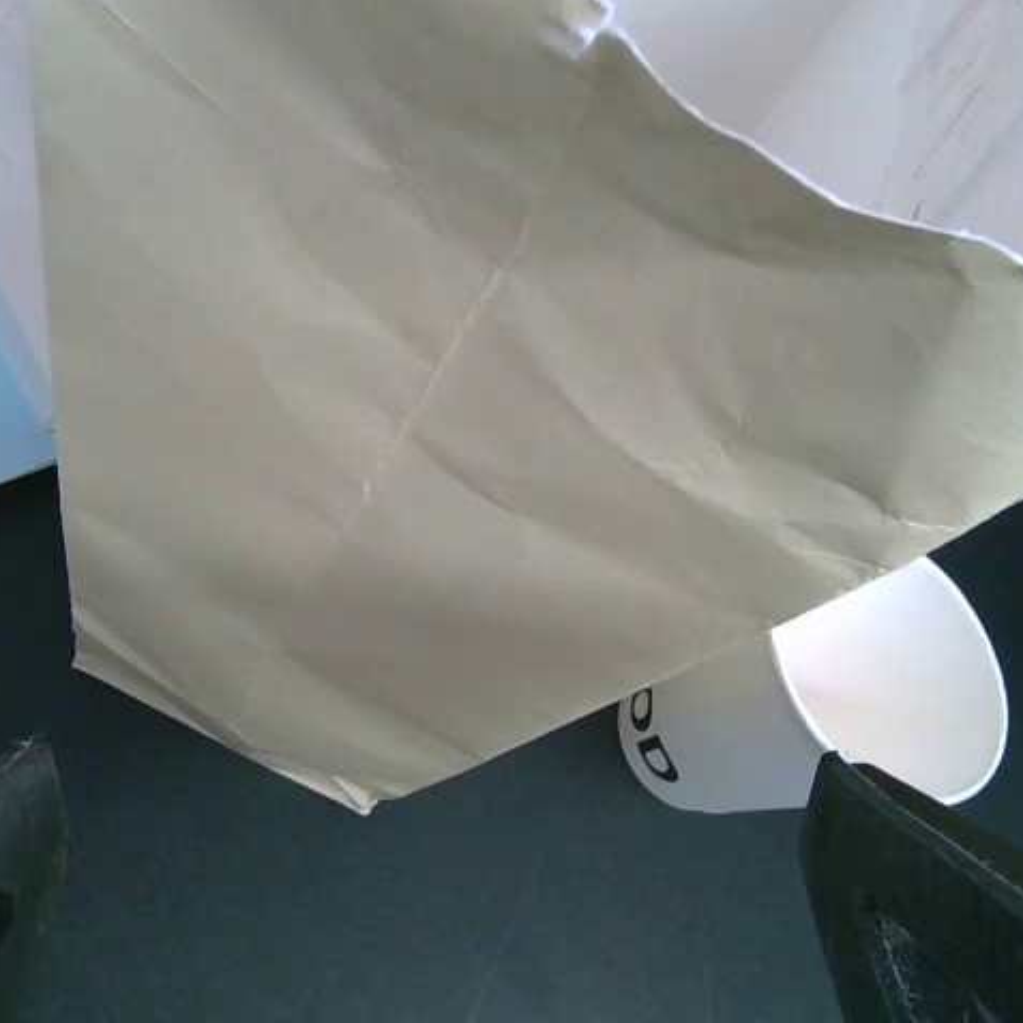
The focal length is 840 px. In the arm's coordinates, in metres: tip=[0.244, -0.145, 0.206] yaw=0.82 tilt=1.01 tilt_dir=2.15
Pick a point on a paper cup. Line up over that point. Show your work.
Paper cup: pixel (884, 678)
Spot straight below the gripper: (216, 922)
Offset right in the picture ≈ 0.202 m
Offset up in the picture ≈ 0.075 m
Picture right, in the arm's axes = (cos(yaw), sin(yaw)) = (cos(0.82), sin(0.82)) = (0.682, 0.731)
Picture up, in the arm's axes = (-sin(yaw), cos(yaw)) = (-0.731, 0.682)
Move = offset right × picture right + offset up × picture up = 0.202 × (0.682, 0.731) + 0.075 × (-0.731, 0.682) = (0.083, 0.199) m
Target = tip + move = (0.244, -0.145) + (0.083, 0.199) = (0.327, 0.054) m
Distance to move = √(0.083² + 0.199²) = 0.216 m
Lined up to begin with (within 0.02 m)? 0.216 ≥ 0.02, so no
